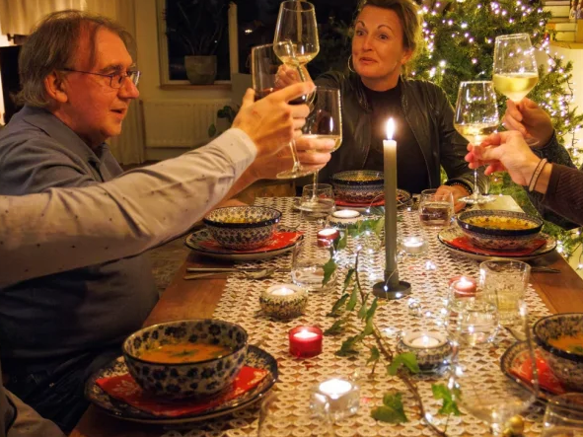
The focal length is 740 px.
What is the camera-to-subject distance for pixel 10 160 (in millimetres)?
1808

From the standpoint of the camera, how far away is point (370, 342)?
1378 millimetres

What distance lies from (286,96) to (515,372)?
0.70 metres

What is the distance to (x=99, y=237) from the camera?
119cm

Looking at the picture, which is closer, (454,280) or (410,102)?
(454,280)

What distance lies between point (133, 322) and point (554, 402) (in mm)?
1174

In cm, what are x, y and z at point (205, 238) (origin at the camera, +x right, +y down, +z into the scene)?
(-23, 5, 205)

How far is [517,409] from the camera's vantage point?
3.41 feet

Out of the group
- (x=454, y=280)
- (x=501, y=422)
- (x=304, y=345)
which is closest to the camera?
(x=501, y=422)

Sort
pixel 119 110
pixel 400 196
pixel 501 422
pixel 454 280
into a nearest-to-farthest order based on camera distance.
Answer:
1. pixel 501 422
2. pixel 454 280
3. pixel 119 110
4. pixel 400 196

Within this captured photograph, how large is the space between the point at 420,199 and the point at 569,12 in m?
2.98

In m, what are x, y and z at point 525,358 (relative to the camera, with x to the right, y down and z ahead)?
(0.40, 0.24, 1.21)

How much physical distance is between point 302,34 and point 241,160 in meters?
0.57

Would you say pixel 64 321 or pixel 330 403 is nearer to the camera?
pixel 330 403

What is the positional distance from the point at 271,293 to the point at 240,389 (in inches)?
15.1

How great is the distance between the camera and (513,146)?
71.9 inches

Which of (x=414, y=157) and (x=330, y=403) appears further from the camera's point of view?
(x=414, y=157)

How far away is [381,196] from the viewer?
8.39ft

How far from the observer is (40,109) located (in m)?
1.98

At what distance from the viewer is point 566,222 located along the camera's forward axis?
7.64ft

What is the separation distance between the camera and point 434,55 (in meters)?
4.93

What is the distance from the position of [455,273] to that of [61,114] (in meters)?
1.09

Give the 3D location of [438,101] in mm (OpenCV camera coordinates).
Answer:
(669, -537, 3332)
